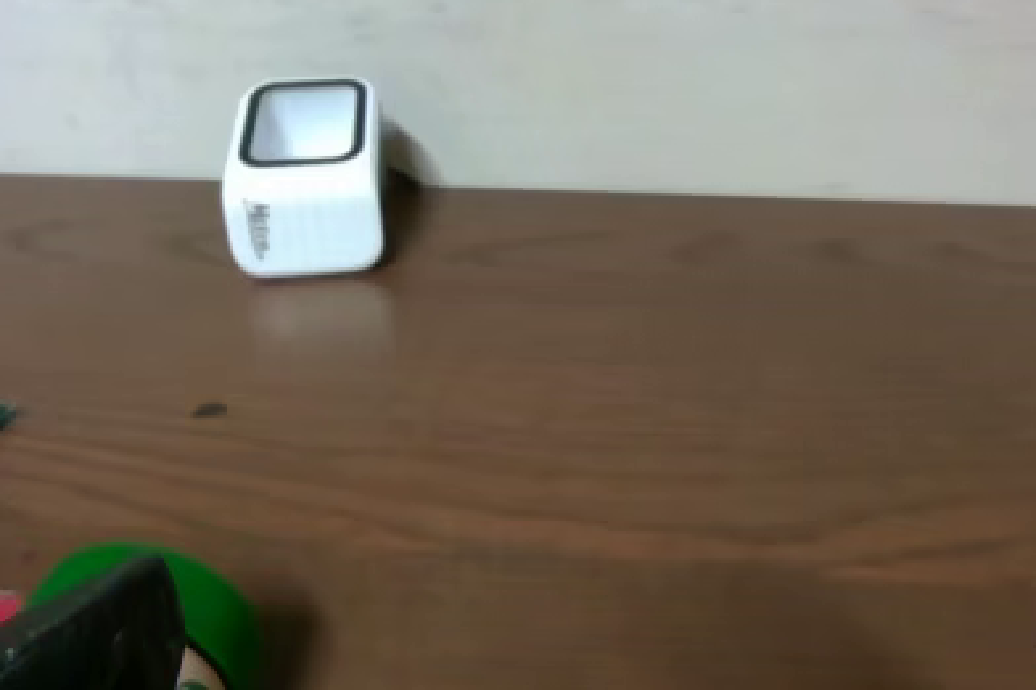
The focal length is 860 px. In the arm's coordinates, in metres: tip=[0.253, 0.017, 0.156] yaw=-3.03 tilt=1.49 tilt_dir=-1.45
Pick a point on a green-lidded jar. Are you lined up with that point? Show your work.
Green-lidded jar: at (223, 635)
Spot straight below the gripper: below the image
Gap right in the image ≈ -0.109 m
Gap up in the image ≈ 0.097 m
Image right, in the arm's axes = (cos(yaw), sin(yaw)) = (cos(-3.03), sin(-3.03)) = (-0.994, -0.111)
Image up, in the arm's axes = (-sin(yaw), cos(yaw)) = (0.111, -0.994)
Move = gap right · image right + gap up · image up = -0.109 · (-0.994, -0.111) + 0.097 · (0.111, -0.994) = (0.119, -0.084) m
New position = tip + move = (0.253, 0.017) + (0.119, -0.084) = (0.372, -0.067) m
Distance to move = √(0.119² + (-0.084)²) = 0.146 m
Lined up (within 0.02 m)? 0.146 ≥ 0.02, so no
